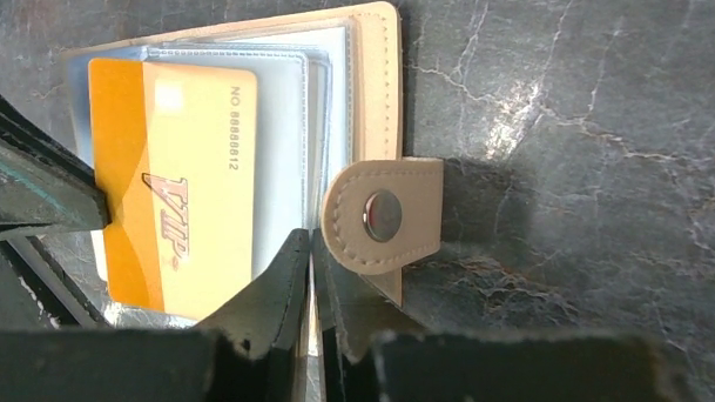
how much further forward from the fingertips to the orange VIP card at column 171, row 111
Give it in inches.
1.1 in
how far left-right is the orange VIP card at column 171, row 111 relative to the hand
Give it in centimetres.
Left 4.1 cm
